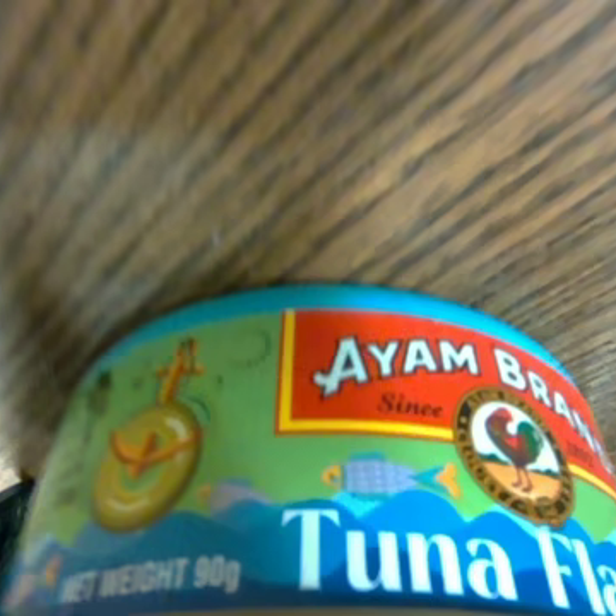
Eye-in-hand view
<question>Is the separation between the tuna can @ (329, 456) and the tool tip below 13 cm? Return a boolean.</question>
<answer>True</answer>
